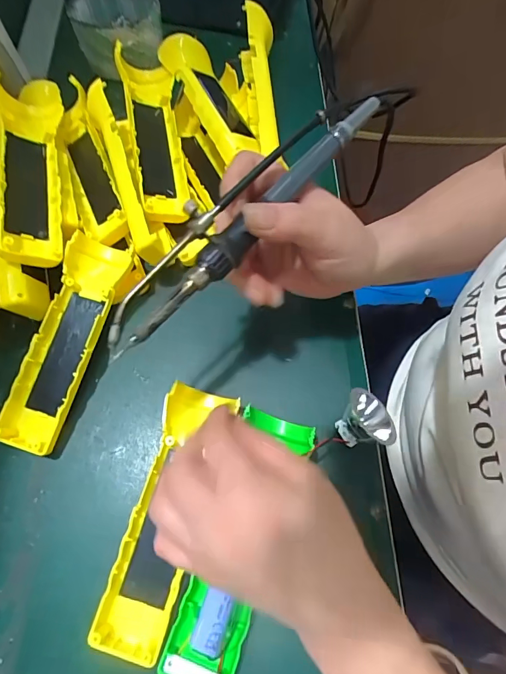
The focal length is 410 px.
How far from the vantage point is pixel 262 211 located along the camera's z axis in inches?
8.33

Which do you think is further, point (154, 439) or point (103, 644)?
point (154, 439)

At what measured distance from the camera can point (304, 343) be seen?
32.8 cm

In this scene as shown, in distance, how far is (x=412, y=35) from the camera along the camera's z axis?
748mm

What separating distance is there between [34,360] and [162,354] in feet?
0.304

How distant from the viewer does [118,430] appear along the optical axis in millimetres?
305

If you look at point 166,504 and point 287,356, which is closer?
point 166,504

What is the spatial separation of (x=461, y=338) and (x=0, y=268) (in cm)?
31.4

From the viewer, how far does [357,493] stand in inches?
11.37

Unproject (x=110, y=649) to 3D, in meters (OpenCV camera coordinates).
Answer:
(-0.084, 0.184, 0.239)

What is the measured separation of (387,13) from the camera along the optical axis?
2.086 feet

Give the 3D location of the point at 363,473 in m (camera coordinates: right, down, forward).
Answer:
(0.079, 0.099, 0.292)

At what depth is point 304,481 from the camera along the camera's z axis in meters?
0.207

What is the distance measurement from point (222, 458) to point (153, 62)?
17.59 inches

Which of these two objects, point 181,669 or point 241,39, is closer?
point 181,669

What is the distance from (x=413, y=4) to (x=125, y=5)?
471mm

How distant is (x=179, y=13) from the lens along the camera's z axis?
0.526 meters

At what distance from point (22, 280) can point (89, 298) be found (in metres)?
0.048

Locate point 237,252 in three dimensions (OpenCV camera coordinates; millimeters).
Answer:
(-9, -47, 224)

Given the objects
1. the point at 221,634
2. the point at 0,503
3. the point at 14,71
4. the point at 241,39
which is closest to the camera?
the point at 221,634

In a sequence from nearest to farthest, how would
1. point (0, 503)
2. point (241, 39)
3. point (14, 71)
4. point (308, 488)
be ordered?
point (308, 488) → point (0, 503) → point (14, 71) → point (241, 39)

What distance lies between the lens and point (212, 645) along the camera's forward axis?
22.6 centimetres

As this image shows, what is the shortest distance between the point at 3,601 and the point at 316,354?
270 mm
